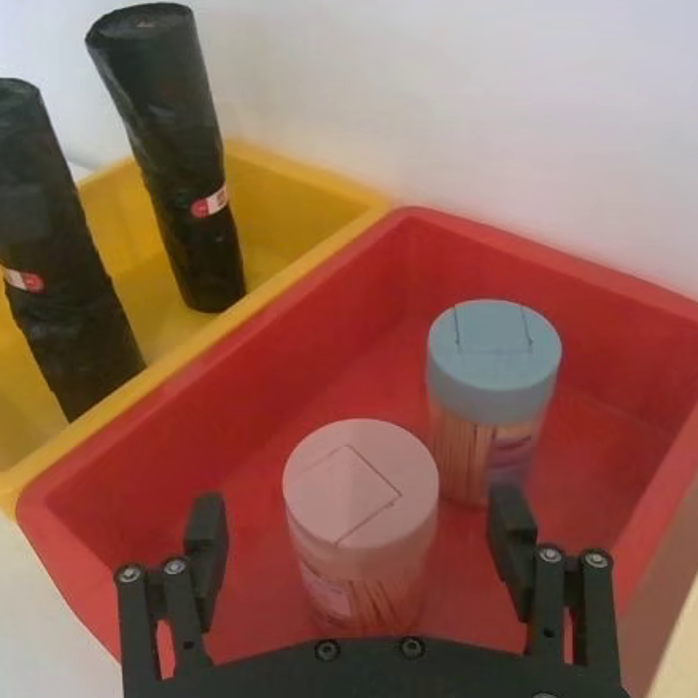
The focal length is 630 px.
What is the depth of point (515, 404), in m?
0.222
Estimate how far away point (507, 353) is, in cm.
22.7
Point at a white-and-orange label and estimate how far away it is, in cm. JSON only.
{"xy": [18, 279], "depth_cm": 26.8}
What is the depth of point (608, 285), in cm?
27.2
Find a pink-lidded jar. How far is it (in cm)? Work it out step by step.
Location: (360, 504)
Endpoints: (288, 524), (438, 524)
Apparent size = 438 - 288 = 150 px
Physical size ≈ 4.5 cm
Depth = focal length × physical size / apparent size = 630 × 4.5 / 150 = 18.9 cm
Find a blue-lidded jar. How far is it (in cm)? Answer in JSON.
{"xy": [495, 388], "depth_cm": 21.8}
